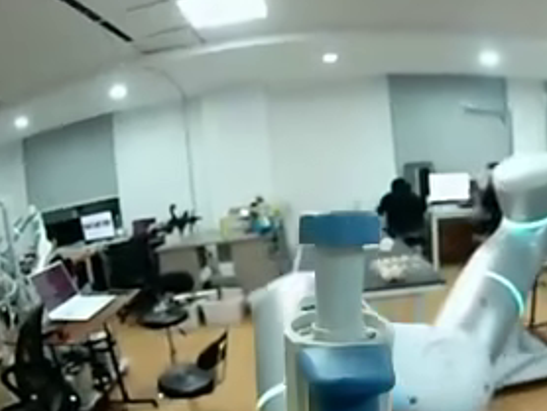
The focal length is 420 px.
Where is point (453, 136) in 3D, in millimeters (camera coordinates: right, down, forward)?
(2365, -995, 5207)

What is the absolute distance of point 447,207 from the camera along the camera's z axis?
500.4cm

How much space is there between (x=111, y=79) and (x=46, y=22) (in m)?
1.514

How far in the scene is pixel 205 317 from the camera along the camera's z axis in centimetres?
374.3

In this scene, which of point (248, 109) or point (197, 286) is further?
point (248, 109)

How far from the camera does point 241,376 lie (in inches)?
105.05

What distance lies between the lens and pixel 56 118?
16.606ft

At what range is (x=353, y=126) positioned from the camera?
5261 mm

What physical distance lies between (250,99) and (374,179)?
6.201 ft

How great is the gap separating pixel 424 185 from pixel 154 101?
3683 mm

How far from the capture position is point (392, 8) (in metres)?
3.184

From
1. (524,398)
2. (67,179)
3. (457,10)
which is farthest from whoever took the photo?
(67,179)

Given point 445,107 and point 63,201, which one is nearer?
point 445,107

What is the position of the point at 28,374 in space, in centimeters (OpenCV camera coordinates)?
(-97.9, 59.2, 132.4)

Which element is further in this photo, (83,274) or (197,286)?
(83,274)

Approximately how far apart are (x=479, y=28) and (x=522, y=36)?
547mm

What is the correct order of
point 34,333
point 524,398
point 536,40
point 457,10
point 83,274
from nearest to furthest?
point 34,333
point 524,398
point 457,10
point 536,40
point 83,274

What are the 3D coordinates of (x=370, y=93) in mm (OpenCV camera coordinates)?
(1221, -1497, 5238)

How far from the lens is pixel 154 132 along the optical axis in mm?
5521

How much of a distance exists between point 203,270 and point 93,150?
2.801m

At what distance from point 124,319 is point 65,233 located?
2131 millimetres

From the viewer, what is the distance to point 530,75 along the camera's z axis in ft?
15.932

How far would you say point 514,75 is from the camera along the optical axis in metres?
4.957
